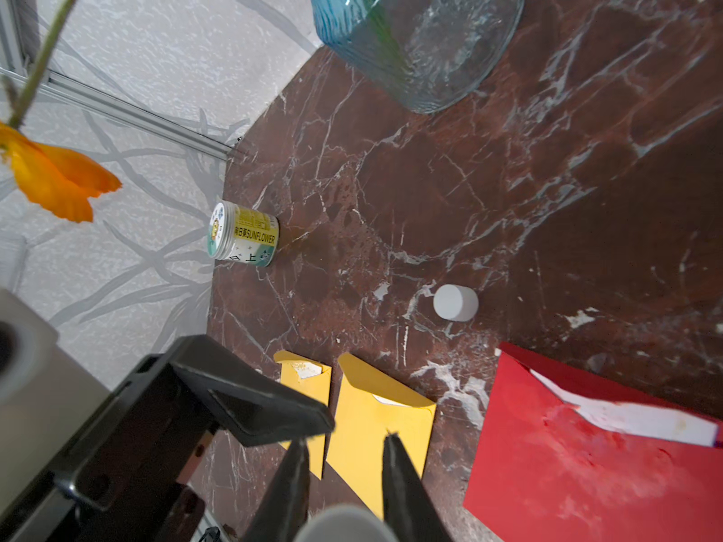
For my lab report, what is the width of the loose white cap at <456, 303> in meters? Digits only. 0.031
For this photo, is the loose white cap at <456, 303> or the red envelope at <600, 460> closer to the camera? red envelope
